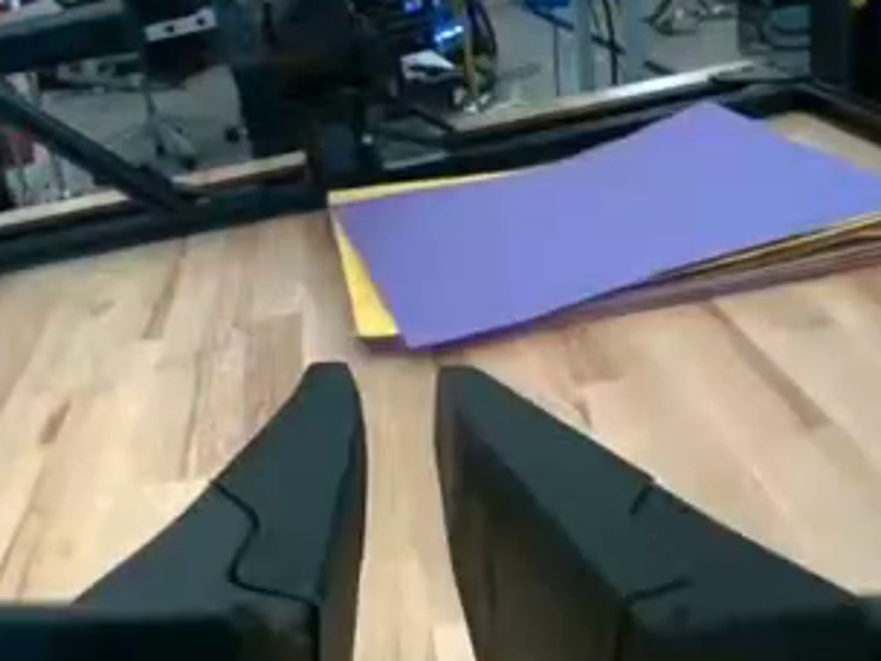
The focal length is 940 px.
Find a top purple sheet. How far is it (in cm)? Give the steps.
Position in the image: (494, 250)
Edges: (376, 280), (822, 154)
Apparent span = √((822 − 376)² + (280 − 154)²) = 463 px
Actual span ≈ 29.1 cm
Distance = focal length × actual span ÷ apparent span = 940 × 29.1 ÷ 463 = 59.1 cm
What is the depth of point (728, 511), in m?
0.33
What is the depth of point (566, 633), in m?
0.07
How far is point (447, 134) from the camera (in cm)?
75.2
